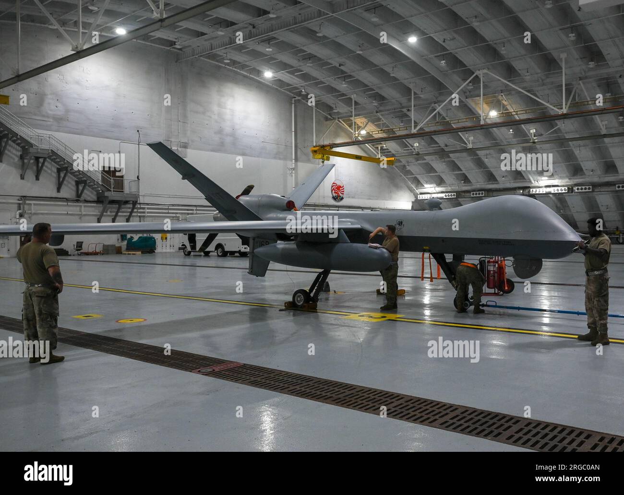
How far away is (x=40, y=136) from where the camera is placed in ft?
92.3

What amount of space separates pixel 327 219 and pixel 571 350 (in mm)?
5232

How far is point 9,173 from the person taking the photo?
92.6 ft

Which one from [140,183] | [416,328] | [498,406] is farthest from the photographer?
[140,183]

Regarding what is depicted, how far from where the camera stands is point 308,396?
495 centimetres

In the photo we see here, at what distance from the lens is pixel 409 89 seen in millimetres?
34656

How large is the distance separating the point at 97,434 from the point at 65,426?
39 cm

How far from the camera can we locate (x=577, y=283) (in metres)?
15.3

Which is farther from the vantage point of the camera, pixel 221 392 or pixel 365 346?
pixel 365 346

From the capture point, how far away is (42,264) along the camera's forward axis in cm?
614

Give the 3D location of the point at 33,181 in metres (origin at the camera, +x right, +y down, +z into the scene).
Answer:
(-17.02, -4.03, 29.28)

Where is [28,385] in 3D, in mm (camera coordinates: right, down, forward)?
(-3155, 1534, 5328)

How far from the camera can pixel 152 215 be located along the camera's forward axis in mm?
33812

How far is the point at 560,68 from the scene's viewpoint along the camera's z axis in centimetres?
2738

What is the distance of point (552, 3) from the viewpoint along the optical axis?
70.6 ft

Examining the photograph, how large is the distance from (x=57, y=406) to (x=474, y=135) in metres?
38.6

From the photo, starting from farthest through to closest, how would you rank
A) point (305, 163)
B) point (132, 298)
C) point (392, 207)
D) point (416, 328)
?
point (392, 207) > point (305, 163) > point (132, 298) > point (416, 328)

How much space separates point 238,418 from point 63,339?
4763 mm

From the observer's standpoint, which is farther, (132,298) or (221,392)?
(132,298)

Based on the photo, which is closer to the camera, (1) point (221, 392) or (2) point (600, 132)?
(1) point (221, 392)

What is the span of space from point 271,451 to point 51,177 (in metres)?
31.4

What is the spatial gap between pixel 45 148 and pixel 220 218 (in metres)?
12.6

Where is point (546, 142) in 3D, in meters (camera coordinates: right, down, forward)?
(15.41, -6.91, 31.45)
